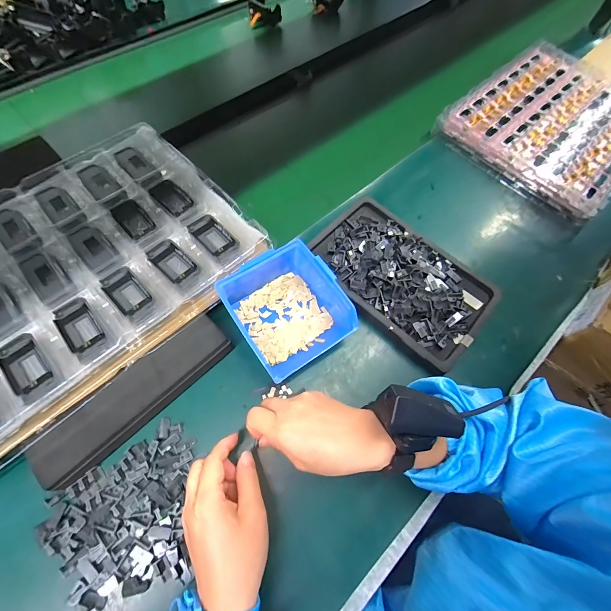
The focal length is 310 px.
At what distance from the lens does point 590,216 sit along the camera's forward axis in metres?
0.478

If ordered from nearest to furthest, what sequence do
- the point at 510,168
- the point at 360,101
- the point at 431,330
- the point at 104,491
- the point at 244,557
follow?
the point at 244,557 < the point at 104,491 < the point at 431,330 < the point at 510,168 < the point at 360,101

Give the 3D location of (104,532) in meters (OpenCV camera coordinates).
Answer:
(-0.197, 0.223, 0.301)

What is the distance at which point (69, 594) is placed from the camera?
282 mm

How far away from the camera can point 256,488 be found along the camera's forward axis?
284mm

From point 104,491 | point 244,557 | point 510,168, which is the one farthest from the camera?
point 510,168

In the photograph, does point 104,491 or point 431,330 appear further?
point 431,330

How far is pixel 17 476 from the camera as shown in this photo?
0.314 meters

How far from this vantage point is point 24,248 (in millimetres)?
381

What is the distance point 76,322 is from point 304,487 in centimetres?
30.9

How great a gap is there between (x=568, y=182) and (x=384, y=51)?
0.814 metres

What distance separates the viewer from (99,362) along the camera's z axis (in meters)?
0.315

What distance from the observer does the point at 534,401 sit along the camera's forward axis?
0.284 meters

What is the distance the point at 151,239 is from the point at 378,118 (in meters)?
1.104

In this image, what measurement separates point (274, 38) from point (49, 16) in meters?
0.482

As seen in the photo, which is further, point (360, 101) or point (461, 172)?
point (360, 101)

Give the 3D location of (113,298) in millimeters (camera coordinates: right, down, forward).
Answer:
(-219, -7, 350)

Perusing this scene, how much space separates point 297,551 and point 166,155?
0.519 metres

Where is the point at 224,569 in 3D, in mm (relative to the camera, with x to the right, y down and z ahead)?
(-62, 204, 237)

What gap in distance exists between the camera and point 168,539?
0.983 ft

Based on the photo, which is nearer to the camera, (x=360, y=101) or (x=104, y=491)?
(x=104, y=491)

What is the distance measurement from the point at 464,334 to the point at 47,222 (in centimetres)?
56.0

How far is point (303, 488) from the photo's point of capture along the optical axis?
335mm
